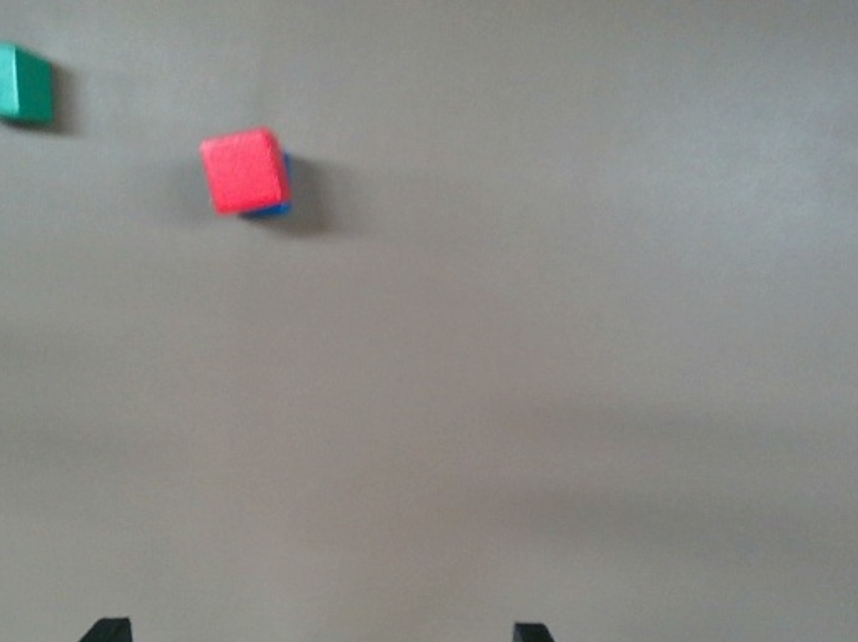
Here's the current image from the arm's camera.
Should a planner that only sees the left half of the picture be able to grasp the green cube at (2,82)?
yes
If this camera image were flipped horizontally once, which side of the red block at (243,163) would the green cube at (2,82) be on: left or right?
right
